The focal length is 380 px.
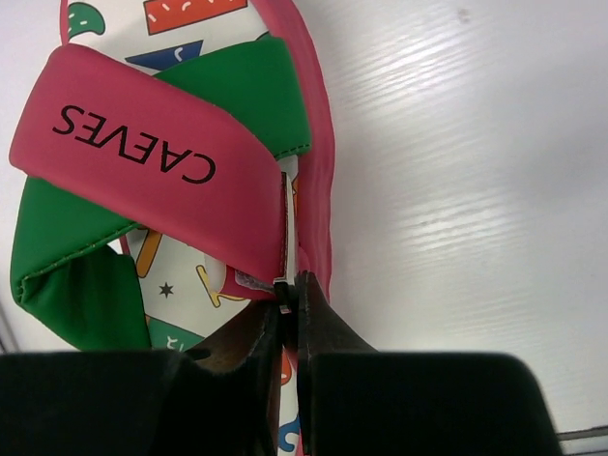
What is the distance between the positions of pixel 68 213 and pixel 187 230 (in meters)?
0.040

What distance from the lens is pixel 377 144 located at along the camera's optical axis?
0.202 metres

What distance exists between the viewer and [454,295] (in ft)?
0.712

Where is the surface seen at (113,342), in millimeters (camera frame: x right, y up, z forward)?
(-70, -42, 139)

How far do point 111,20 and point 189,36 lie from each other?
0.114 feet

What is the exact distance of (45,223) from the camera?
11.3cm

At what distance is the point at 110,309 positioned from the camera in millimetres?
139

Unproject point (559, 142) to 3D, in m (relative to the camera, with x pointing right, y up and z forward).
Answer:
(0.128, 0.043, 0.189)

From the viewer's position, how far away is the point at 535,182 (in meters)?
0.195

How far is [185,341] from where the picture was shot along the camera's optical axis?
0.156m

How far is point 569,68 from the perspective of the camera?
180 millimetres

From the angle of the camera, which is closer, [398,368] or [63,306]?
[398,368]

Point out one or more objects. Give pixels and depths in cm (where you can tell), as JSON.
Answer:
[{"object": "sole", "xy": [317, 180]}, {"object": "strap", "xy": [141, 141], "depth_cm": 10.9}]

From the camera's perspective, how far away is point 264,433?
64 millimetres

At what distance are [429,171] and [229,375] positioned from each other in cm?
18.1

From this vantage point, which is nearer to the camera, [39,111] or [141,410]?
[141,410]

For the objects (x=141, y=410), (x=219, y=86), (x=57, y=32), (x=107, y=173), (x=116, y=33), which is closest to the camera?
(x=141, y=410)

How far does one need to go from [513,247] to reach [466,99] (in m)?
0.084
